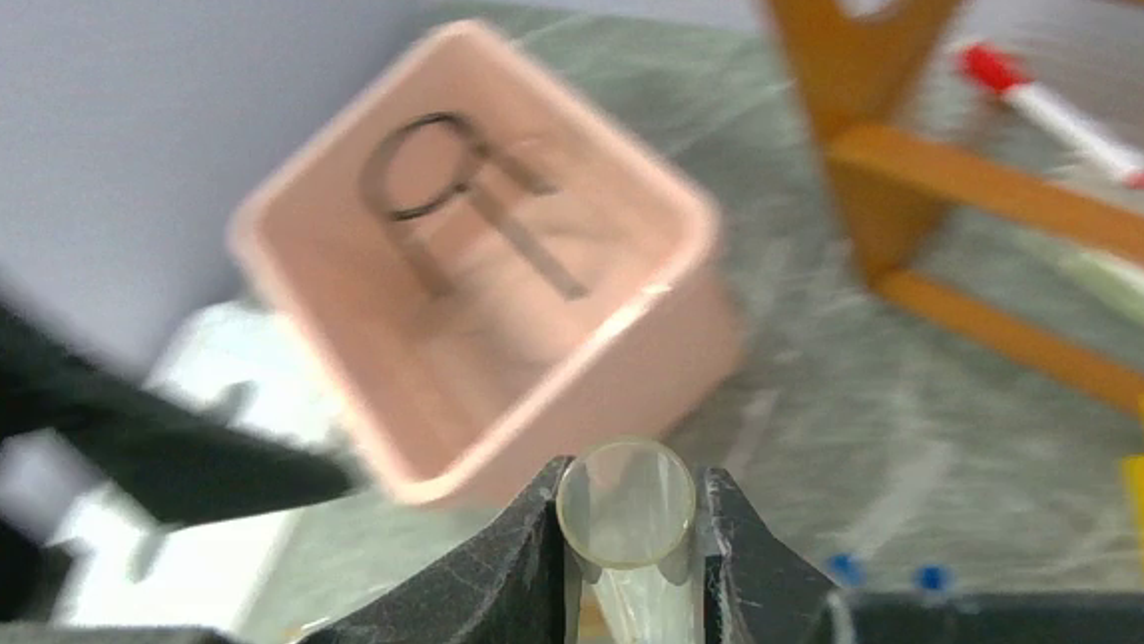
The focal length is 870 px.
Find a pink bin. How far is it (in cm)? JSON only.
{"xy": [503, 331], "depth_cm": 62.9}
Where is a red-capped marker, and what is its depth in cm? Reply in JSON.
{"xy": [1051, 114], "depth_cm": 36.2}
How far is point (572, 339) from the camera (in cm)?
60.3
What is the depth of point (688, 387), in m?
0.524
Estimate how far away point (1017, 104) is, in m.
0.373
